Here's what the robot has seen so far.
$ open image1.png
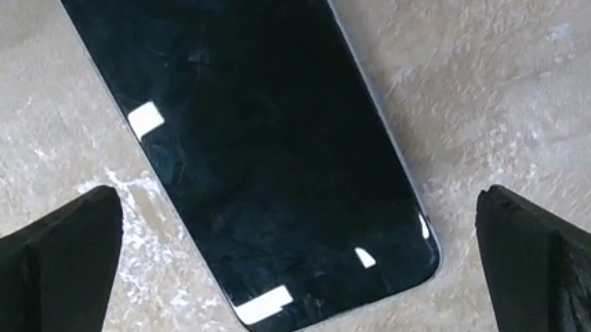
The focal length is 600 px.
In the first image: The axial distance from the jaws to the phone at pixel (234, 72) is 1.7 in.
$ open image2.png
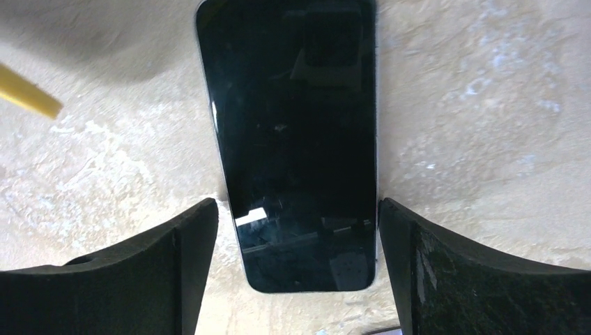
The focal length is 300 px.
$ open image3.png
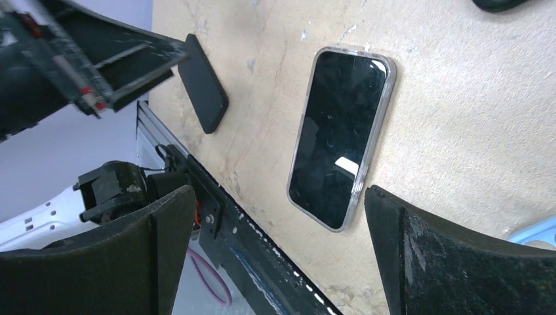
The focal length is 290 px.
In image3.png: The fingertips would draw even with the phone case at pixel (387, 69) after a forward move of 3.7 in.
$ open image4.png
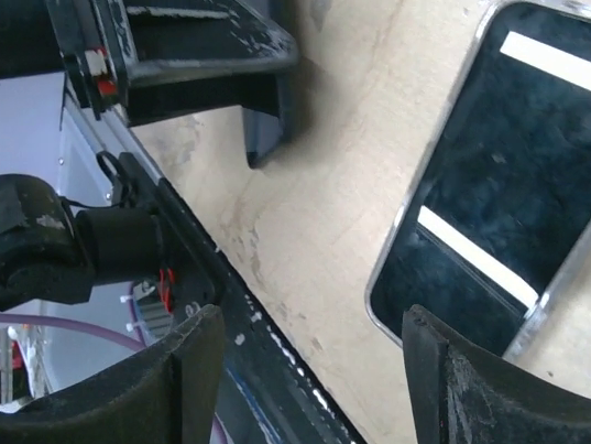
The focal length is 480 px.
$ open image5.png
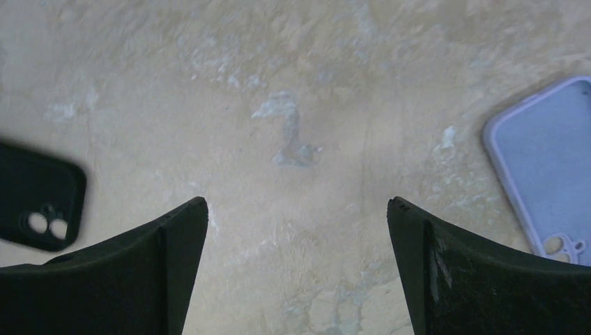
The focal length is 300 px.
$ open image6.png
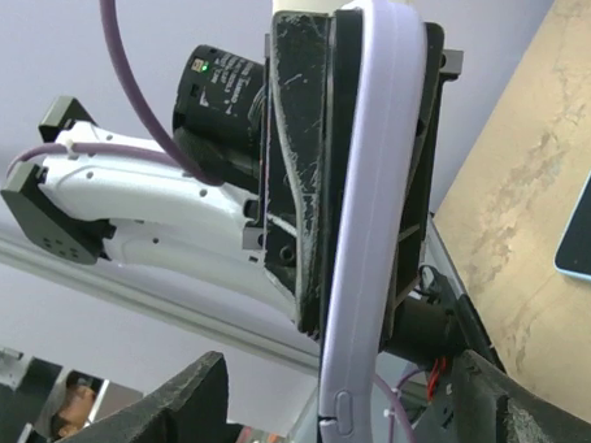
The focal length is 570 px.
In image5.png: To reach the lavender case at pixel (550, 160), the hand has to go right.
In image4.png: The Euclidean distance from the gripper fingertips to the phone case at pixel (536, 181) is 3.7 in.
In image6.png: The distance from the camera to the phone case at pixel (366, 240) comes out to 4.6 in.
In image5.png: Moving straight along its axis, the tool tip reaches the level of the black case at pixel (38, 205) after 1.7 in.
